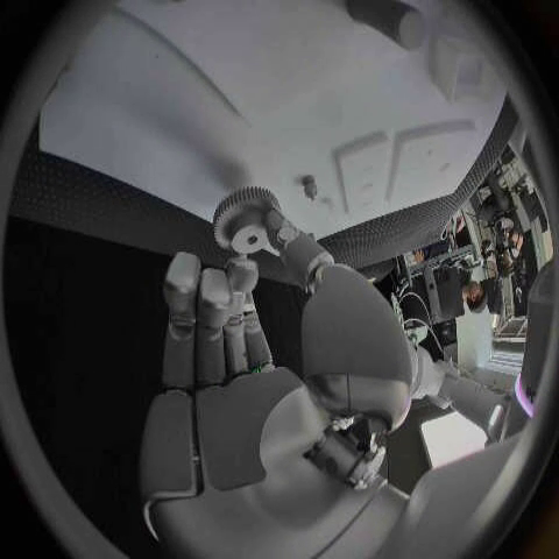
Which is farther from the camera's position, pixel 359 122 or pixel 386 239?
pixel 386 239

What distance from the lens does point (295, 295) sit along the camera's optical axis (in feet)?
4.856

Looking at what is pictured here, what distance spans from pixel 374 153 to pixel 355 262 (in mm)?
480

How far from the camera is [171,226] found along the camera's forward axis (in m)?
0.183

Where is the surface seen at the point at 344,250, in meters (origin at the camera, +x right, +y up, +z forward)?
(0.187, 0.062, 0.401)

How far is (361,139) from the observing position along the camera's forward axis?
4.08 inches

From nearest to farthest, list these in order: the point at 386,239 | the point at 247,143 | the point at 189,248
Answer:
the point at 247,143, the point at 189,248, the point at 386,239

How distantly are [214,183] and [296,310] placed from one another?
137.8 centimetres

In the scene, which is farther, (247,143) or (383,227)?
(383,227)

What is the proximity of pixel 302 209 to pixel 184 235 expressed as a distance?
177 millimetres

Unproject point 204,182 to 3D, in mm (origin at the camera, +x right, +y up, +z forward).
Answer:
(-69, 75, 131)

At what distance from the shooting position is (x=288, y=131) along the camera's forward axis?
99mm

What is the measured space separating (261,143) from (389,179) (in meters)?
0.156

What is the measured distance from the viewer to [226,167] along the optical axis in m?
0.122

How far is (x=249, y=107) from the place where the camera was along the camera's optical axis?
7.3 cm

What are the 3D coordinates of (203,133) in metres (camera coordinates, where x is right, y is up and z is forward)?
(-0.053, 0.085, 0.088)

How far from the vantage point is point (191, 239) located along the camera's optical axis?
0.225 metres

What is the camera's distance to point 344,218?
23.3cm

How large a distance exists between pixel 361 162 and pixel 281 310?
1.146 m

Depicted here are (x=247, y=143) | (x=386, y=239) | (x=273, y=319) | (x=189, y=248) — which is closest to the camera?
(x=247, y=143)

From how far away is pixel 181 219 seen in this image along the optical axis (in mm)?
175

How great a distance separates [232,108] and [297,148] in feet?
0.197

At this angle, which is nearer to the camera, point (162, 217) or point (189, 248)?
point (162, 217)
